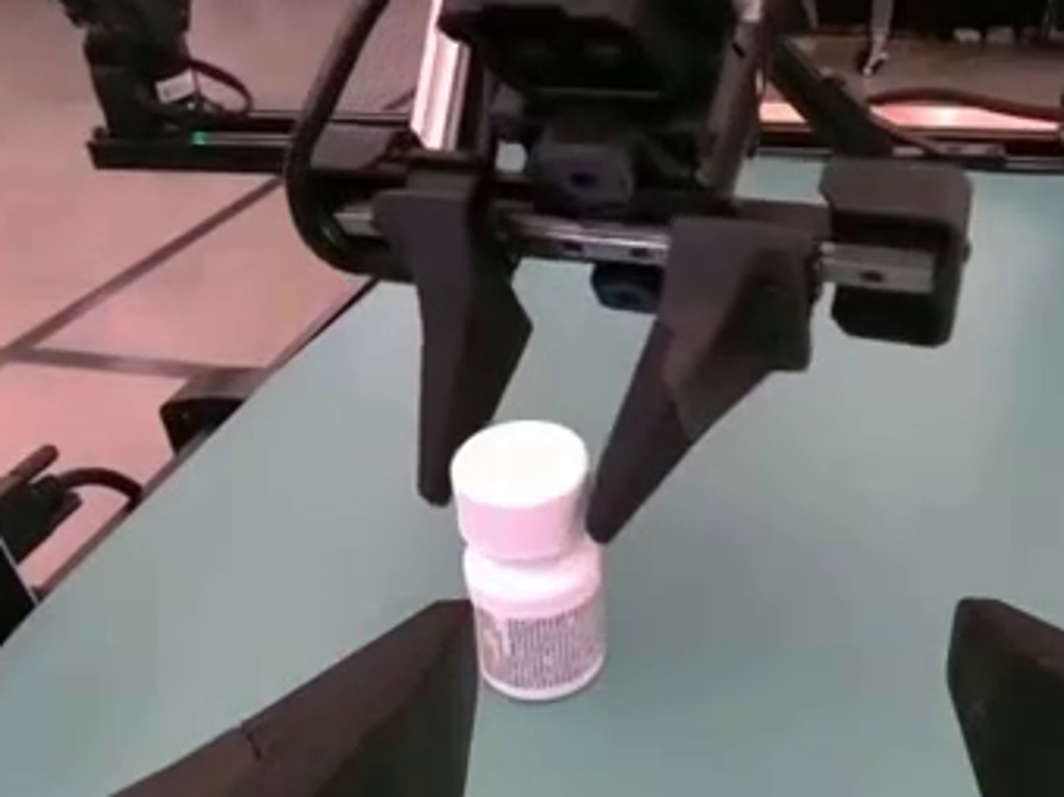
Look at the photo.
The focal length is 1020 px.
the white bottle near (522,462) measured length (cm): 7.2
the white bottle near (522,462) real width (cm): 3.3
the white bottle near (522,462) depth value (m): 0.241
